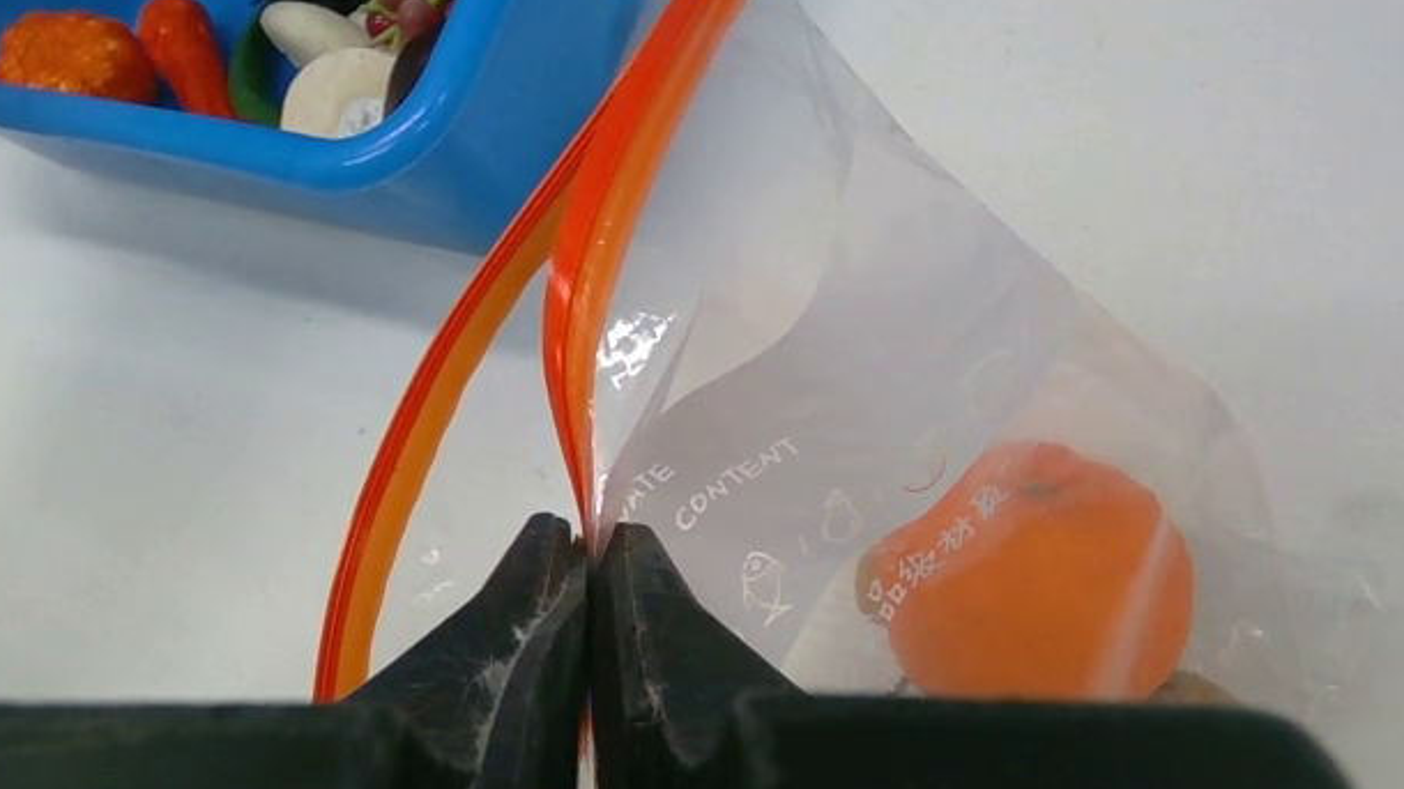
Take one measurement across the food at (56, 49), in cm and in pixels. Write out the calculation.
Actual span ≈ 7.6 cm
Opposite edges: (0, 42), (153, 63)
Apparent span = √((153 − 0)² + (63 − 42)²) = 154 px
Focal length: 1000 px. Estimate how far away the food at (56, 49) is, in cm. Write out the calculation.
Depth = focal length × actual span ÷ apparent span = 1000 × 7.6 ÷ 154 = 49.4 cm
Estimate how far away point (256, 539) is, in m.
0.436
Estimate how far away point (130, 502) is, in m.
0.473
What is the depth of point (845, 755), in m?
0.034
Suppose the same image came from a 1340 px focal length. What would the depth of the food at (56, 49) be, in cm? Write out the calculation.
Depth = focal length × actual span ÷ apparent span = 1340 × 7.6 ÷ 154 = 66.1 cm
